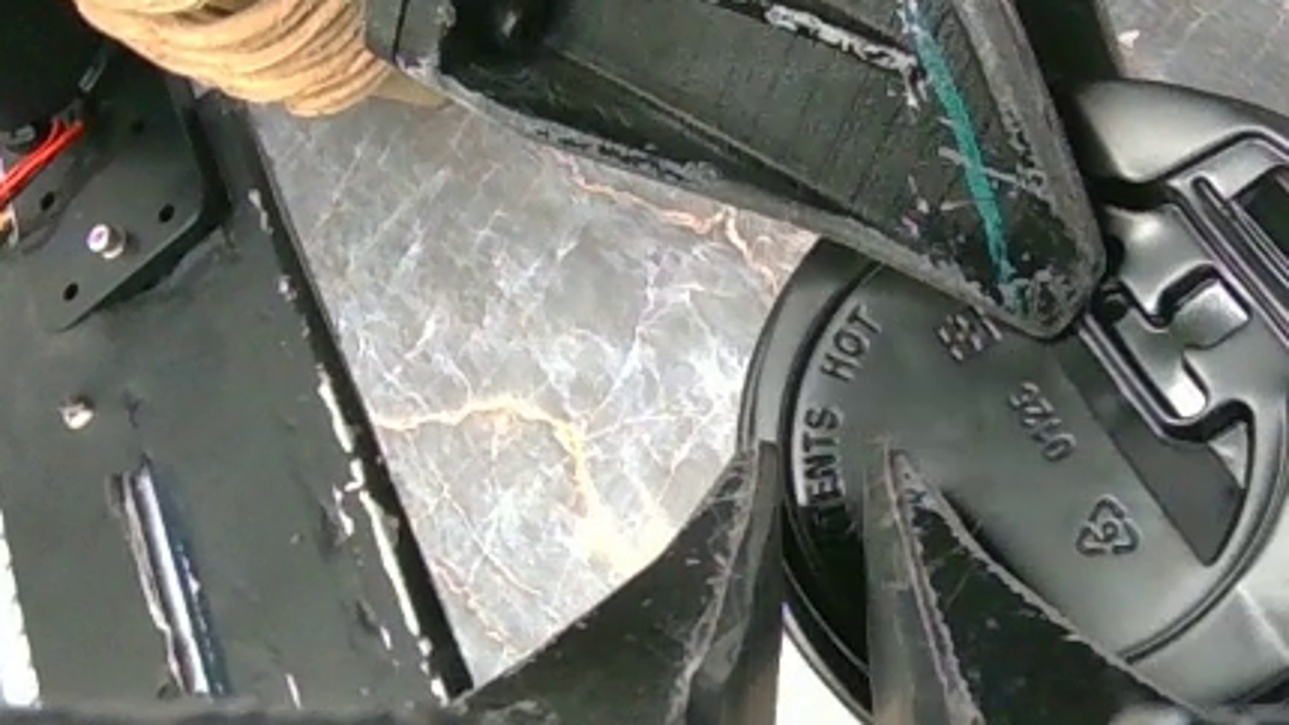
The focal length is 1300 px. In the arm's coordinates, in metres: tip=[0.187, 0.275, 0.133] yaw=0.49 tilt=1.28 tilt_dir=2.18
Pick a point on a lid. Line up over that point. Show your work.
Lid: pixel (1212, 462)
Going straight down, the gripper lands at: (850, 492)
Error right in the picture ~ 0.042 m
Error up in the picture ~ 0.000 m
Picture right, in the arm's axes = (cos(yaw), sin(yaw)) = (cos(0.49), sin(0.49)) = (0.882, 0.471)
Picture up, in the arm's axes = (-sin(yaw), cos(yaw)) = (-0.471, 0.882)
Move = error right * picture right + error up * picture up = 0.042 * (0.882, 0.471) + 0.000 * (-0.471, 0.882) = (0.037, 0.020) m
Target = tip + move = (0.187, 0.275) + (0.037, 0.020) = (0.224, 0.295) m
Distance to move = sqrt(0.037**2 + 0.020**2) = 0.042 m
Lined up before moving (within 0.02 m)? 0.042 >= 0.02, so no
